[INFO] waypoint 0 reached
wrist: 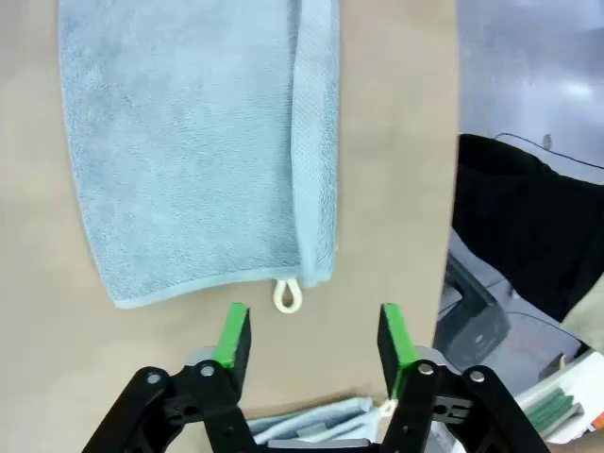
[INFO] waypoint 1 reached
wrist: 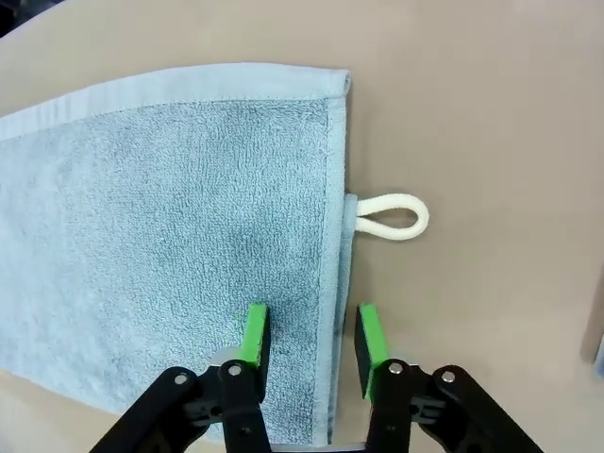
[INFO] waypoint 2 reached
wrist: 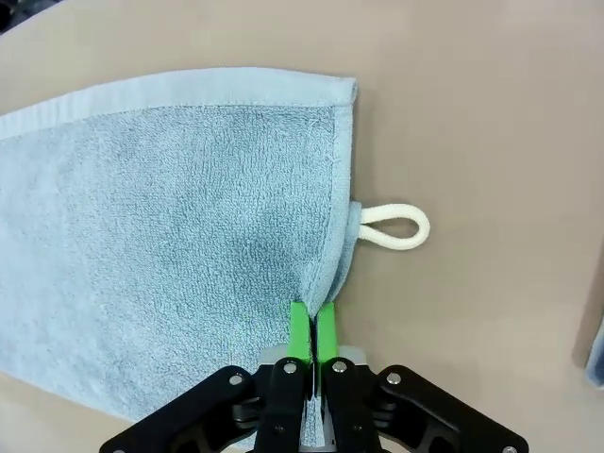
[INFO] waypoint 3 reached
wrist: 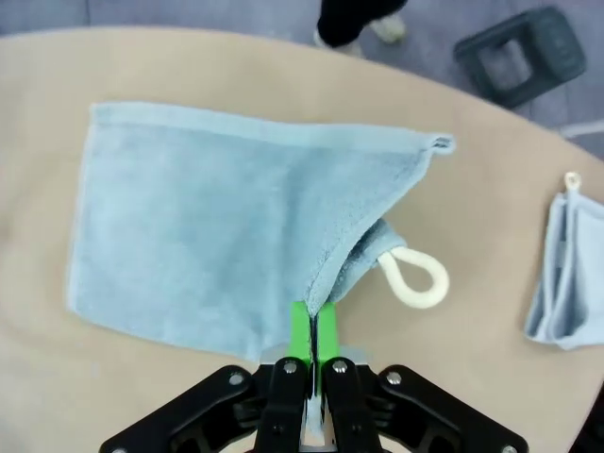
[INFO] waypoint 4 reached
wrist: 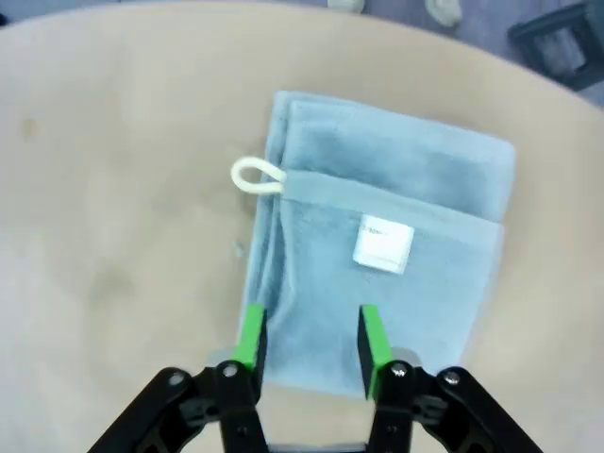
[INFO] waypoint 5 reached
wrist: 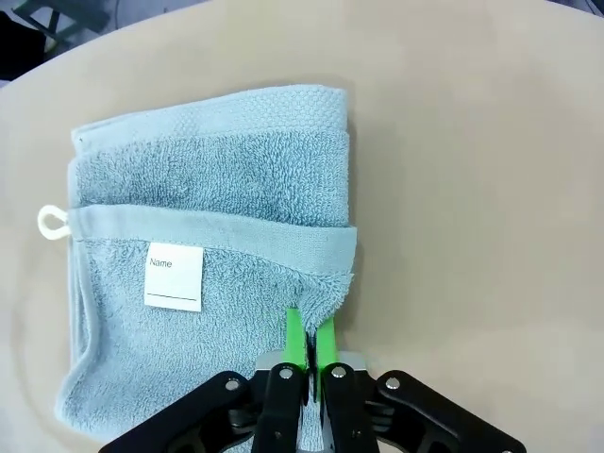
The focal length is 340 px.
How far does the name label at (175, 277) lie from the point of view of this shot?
approximately 5.9 inches
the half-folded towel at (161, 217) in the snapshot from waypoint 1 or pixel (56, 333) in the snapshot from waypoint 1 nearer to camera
the half-folded towel at (161, 217) in the snapshot from waypoint 1
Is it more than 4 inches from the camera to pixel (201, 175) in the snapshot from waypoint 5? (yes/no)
yes
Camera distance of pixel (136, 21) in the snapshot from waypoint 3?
approximately 40.9 inches
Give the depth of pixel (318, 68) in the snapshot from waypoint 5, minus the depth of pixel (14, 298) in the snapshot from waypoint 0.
-1.9 inches
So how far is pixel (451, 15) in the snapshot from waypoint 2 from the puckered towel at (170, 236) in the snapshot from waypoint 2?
approximately 6.8 inches
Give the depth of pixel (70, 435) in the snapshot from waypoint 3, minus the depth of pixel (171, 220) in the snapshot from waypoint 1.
5.2 inches
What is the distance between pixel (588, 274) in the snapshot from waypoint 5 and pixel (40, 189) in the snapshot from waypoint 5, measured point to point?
approximately 13.9 inches
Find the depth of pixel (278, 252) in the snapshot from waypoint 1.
approximately 6.0 inches
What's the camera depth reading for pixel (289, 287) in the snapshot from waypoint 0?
approximately 10.0 inches
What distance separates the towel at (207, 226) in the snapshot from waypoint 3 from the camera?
approximately 11.0 inches
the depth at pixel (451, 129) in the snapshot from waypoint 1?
approximately 5.3 inches
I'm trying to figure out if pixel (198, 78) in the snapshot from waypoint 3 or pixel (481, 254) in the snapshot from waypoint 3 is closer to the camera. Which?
pixel (198, 78) in the snapshot from waypoint 3
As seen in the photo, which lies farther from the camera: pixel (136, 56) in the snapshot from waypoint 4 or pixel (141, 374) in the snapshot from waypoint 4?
pixel (141, 374) in the snapshot from waypoint 4
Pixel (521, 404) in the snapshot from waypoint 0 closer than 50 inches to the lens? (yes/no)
yes
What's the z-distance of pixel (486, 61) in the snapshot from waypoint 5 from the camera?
approximately 5.3 inches
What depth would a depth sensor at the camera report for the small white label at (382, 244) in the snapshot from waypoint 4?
approximately 8.4 inches
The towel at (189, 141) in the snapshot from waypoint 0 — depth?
approximately 7.9 inches
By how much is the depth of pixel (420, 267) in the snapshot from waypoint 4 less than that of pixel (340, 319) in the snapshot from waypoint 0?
2.2 inches
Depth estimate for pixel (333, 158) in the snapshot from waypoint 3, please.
approximately 10.8 inches
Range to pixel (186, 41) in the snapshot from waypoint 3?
approximately 10.3 inches
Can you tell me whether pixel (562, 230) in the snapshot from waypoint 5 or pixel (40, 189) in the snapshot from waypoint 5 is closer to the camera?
pixel (562, 230) in the snapshot from waypoint 5
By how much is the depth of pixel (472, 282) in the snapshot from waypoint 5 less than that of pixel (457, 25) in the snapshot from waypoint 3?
40.0 inches
